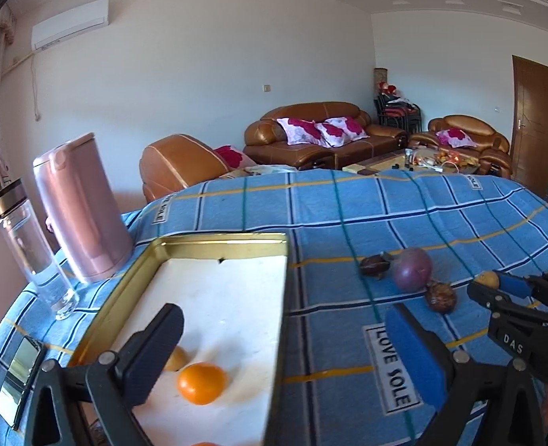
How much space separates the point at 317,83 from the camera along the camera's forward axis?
297.1 cm

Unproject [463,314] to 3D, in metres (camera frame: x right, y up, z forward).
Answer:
(0.210, -0.098, 0.193)

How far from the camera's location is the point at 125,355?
6.2cm

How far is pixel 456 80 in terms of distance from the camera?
2514mm

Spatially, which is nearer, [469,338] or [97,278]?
[469,338]

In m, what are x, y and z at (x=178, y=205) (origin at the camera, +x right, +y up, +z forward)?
(-0.170, 0.032, 0.409)

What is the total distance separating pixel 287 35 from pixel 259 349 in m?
3.40

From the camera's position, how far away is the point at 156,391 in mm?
164

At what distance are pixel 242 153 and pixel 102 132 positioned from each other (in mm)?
1390

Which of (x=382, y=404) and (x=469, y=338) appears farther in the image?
(x=469, y=338)

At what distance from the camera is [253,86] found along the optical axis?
8.195 ft

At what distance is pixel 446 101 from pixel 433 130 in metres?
0.68

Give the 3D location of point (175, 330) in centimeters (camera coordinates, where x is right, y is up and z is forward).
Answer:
(-4.4, -4.6, 9.2)

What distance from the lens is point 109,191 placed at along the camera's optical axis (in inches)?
13.33

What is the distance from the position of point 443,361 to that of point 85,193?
0.40 m

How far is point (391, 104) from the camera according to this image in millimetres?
3236

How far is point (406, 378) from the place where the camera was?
15.5cm

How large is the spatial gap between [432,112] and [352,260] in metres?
4.22

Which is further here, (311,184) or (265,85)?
(265,85)

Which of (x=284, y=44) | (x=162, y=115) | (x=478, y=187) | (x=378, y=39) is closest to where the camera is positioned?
(x=478, y=187)

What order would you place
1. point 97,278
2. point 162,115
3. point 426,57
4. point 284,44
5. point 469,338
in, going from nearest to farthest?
1. point 469,338
2. point 97,278
3. point 162,115
4. point 284,44
5. point 426,57

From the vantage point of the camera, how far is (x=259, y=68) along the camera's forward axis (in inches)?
96.28

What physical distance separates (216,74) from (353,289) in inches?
104.82
